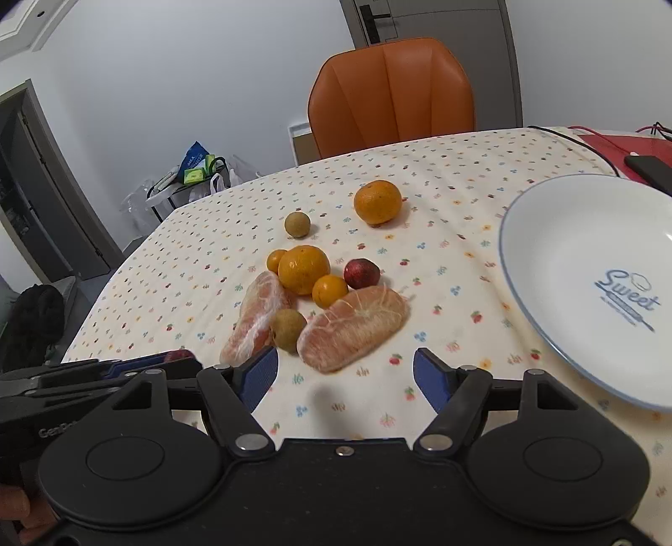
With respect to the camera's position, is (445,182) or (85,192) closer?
(445,182)

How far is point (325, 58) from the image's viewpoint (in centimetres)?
145.1

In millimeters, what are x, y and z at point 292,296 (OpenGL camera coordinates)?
(-43, -16, -252)

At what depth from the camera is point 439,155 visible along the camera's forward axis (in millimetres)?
377

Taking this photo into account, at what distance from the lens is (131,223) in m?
2.283

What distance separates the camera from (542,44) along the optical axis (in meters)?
0.922

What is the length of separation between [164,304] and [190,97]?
6.383 ft

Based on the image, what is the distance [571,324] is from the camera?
15.3cm

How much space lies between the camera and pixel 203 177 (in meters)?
1.771

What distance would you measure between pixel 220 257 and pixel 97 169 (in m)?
2.721

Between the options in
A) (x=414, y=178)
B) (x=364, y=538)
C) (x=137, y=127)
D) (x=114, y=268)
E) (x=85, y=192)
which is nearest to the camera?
(x=364, y=538)

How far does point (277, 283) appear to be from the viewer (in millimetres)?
241

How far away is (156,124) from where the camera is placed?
172.2 centimetres

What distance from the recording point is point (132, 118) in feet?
5.503

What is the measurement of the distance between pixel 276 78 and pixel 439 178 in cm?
168.5

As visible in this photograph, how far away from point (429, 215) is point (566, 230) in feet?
0.407

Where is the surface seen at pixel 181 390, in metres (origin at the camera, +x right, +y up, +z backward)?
(-0.049, -0.034, -0.080)

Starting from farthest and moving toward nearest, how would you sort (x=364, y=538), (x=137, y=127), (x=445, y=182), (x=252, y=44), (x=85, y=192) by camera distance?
(x=85, y=192) > (x=137, y=127) > (x=252, y=44) > (x=445, y=182) > (x=364, y=538)

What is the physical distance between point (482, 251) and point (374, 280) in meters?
0.090

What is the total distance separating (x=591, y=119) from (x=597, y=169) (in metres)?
0.976

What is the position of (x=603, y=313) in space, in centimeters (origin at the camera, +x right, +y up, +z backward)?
(16.3, -2.3, -14.7)

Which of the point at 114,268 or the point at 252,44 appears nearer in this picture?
the point at 252,44

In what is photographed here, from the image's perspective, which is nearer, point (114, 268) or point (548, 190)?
point (548, 190)
